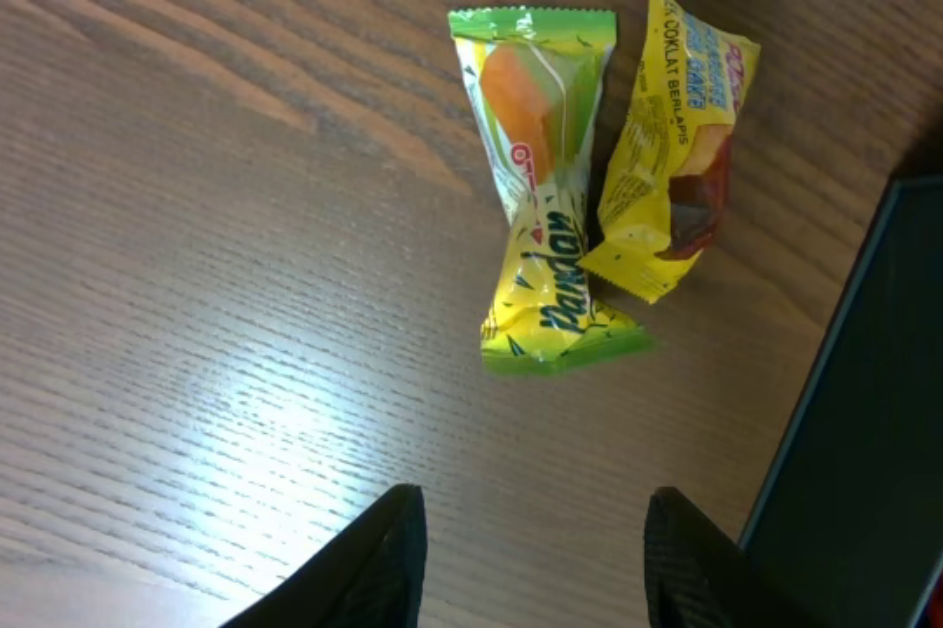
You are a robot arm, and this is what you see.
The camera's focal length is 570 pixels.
How far must the end effector move forward until its tips are level with the yellow packet at (660, 208)? Answer in inches. Number only.

4.3

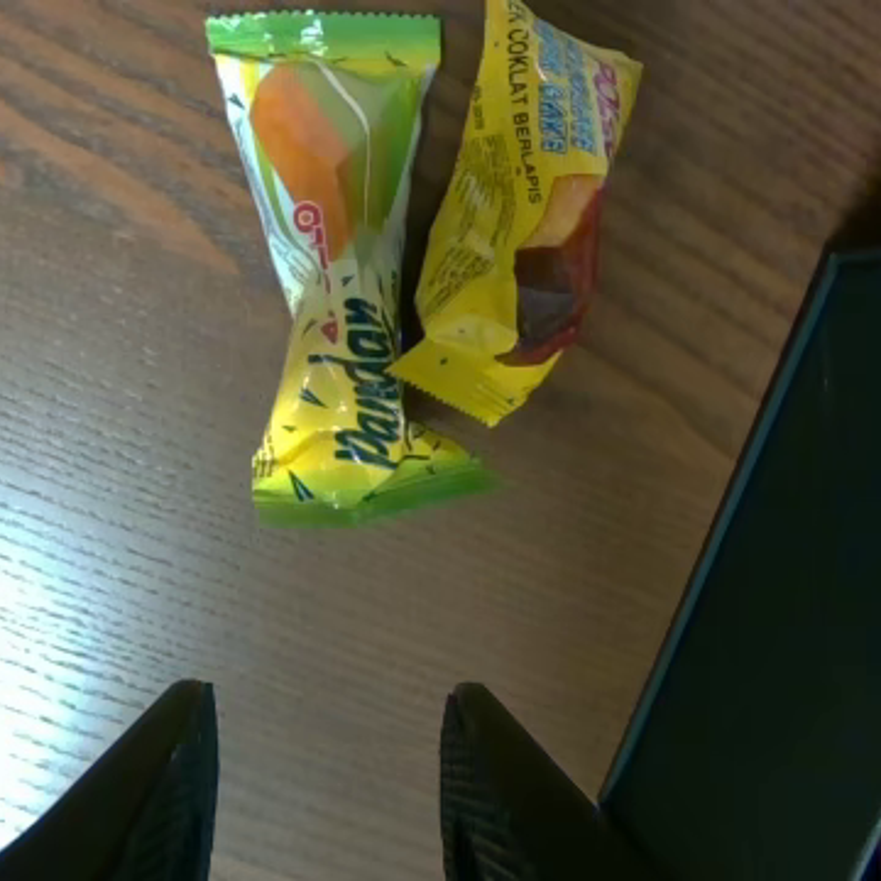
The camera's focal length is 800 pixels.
How far must the end effector move forward until its tips are level with the yellow packet at (505, 289)? Answer in inches. Number only.

4.4

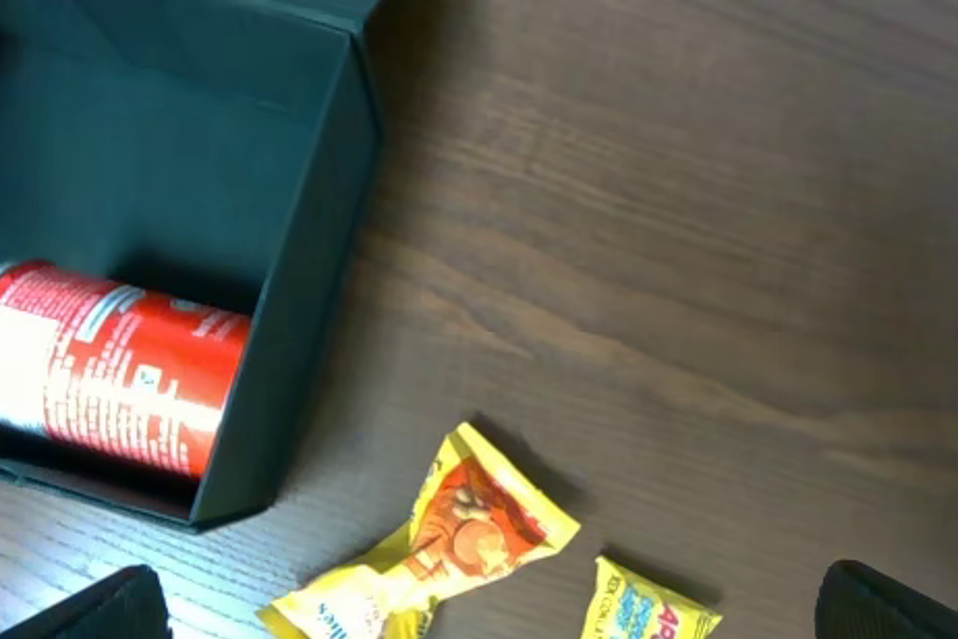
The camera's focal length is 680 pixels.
How far must the end effector move forward until its tips are level with the can? Answer in inches. Number only.

5.4

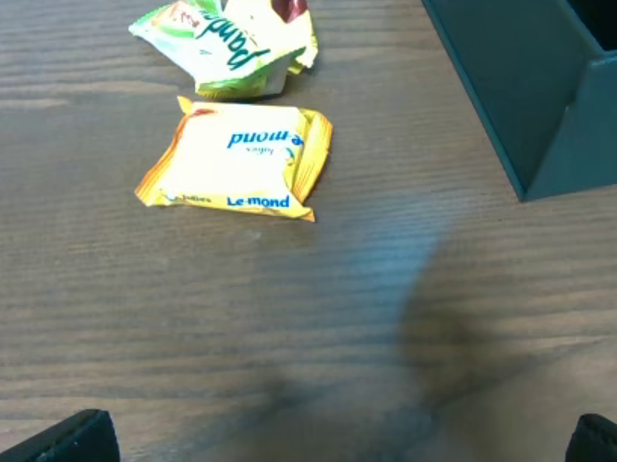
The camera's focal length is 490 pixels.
How far must the end effector move forward until its tips are level with the yellow packet at (241, 160)? Answer in inches. Number only.

5.7

